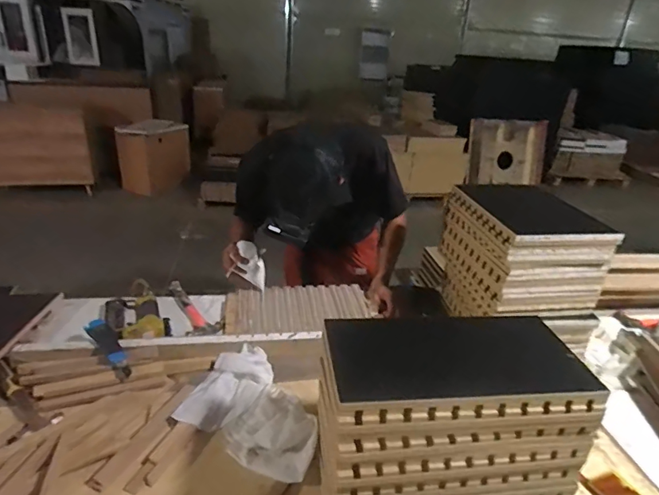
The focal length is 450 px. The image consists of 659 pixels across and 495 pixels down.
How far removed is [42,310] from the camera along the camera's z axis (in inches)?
39.71

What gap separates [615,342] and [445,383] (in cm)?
58.9

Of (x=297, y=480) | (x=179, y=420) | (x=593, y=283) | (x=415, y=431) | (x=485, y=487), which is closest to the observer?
(x=415, y=431)

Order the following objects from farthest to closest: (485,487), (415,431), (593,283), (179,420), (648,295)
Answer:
(648,295)
(593,283)
(179,420)
(485,487)
(415,431)

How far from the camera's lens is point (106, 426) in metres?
0.763

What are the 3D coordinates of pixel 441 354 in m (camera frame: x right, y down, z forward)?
(0.187, 0.179, 0.754)

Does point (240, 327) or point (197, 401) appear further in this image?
point (240, 327)

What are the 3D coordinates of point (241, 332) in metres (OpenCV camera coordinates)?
(-0.201, 0.196, 1.031)

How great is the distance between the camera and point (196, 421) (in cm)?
80.4

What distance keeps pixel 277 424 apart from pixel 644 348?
0.830m

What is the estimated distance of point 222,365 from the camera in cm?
92.3

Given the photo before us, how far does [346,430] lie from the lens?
21.73 inches

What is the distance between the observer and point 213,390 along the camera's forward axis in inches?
34.21

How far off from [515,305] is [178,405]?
0.707 metres

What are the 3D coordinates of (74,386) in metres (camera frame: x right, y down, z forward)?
(-0.479, 0.261, 0.844)

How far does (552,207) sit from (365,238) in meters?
0.657

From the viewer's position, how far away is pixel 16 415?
78.8cm

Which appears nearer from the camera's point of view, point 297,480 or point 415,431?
point 415,431

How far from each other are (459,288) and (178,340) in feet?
2.251

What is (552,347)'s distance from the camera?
0.673 metres

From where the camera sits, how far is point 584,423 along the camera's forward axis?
597mm

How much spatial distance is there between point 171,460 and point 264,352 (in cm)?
27.8

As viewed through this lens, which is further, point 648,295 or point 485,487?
point 648,295
